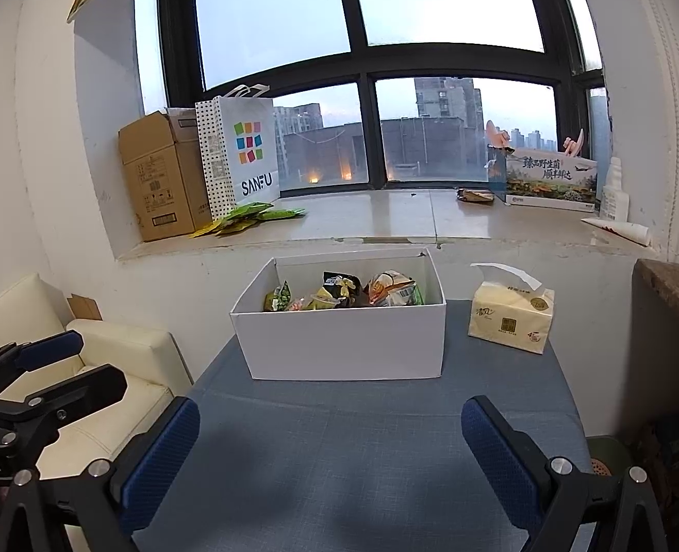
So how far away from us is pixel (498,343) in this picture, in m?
0.463 meters
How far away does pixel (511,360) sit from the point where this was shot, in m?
0.426 meters
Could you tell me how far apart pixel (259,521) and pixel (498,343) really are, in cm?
43.0 centimeters
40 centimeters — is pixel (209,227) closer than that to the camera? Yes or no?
no
